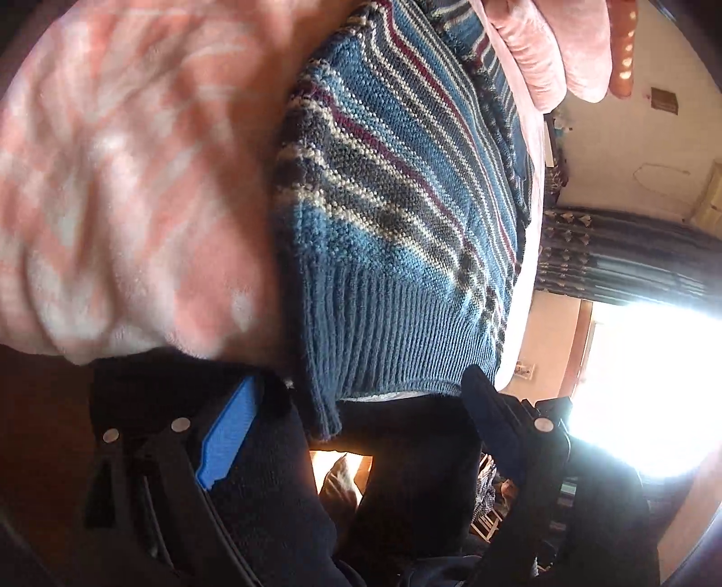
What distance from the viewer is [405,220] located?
0.172 meters

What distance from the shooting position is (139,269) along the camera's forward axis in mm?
69

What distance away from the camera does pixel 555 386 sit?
75.82 inches

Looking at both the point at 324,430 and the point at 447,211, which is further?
the point at 447,211

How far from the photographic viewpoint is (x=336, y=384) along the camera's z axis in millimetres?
142

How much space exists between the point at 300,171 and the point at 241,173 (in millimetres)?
24

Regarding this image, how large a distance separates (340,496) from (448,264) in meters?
0.397

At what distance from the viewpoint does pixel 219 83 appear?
7.8 centimetres

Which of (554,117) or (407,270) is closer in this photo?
(407,270)

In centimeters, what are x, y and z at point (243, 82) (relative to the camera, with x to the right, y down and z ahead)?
(-5.1, -9.3, 8.5)

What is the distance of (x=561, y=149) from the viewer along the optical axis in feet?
5.624

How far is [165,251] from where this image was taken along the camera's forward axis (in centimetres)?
7.6

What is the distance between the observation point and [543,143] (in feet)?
2.750

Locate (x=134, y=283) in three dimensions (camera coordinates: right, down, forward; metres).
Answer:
(-0.075, -0.004, 0.068)

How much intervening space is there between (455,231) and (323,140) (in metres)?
0.165

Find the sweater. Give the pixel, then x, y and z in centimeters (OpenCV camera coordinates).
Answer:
[397,217], at (2.2, -4.9, 16.7)

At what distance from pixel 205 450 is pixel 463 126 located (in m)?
0.303
